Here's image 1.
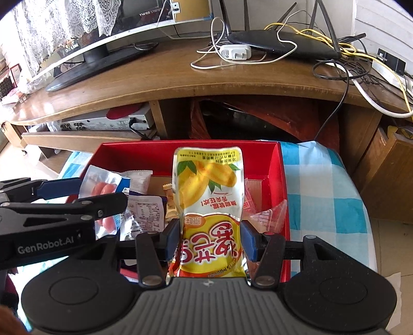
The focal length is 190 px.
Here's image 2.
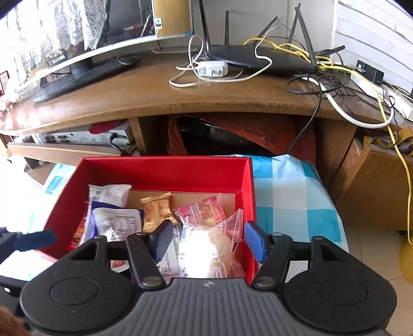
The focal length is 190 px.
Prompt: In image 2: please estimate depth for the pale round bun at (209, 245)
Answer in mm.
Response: 168 mm.

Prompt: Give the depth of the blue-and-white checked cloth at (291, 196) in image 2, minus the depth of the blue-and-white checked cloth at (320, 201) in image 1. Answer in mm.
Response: 40 mm.

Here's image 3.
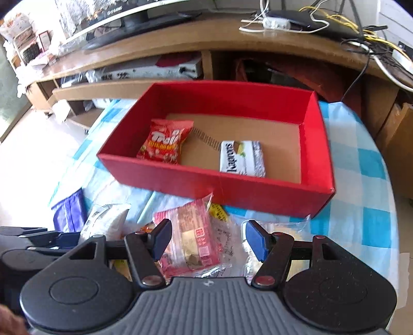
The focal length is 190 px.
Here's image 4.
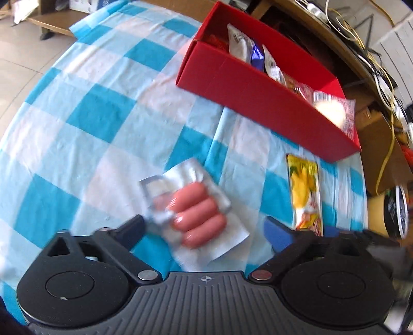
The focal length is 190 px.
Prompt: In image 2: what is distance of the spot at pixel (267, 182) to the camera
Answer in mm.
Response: 309 mm.

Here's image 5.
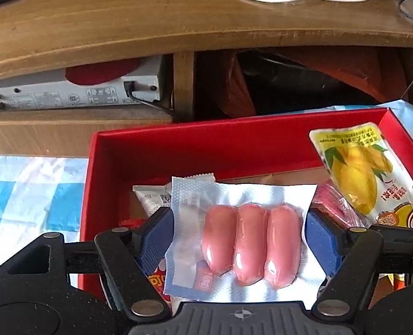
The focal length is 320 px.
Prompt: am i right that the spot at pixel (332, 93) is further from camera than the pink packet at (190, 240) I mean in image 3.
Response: Yes.

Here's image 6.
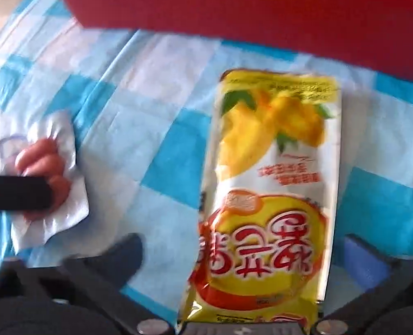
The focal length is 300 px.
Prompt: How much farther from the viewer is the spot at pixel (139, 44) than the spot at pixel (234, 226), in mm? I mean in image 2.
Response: 365 mm.

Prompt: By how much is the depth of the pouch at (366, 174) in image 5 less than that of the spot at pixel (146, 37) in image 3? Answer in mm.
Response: 165 mm.

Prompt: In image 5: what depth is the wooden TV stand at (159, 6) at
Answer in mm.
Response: 281 mm.

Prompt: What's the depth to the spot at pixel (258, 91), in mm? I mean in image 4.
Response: 192 mm.

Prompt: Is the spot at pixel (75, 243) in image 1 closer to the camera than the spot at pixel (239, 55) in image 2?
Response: Yes.

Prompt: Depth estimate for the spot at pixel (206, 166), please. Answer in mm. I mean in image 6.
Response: 162 mm.

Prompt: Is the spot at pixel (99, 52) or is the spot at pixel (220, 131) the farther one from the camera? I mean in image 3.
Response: The spot at pixel (99, 52).

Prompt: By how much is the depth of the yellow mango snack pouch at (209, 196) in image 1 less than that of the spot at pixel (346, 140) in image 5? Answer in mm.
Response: 65 mm.

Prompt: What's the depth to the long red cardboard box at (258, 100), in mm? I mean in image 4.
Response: 205 mm.

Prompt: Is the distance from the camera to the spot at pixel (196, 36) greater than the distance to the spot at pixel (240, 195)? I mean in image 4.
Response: No.

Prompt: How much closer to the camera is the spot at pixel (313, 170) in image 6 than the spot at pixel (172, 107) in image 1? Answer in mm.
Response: 195 mm.

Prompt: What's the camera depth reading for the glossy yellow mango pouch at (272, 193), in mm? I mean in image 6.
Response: 133 mm.

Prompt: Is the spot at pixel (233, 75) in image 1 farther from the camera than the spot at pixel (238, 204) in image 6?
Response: Yes.

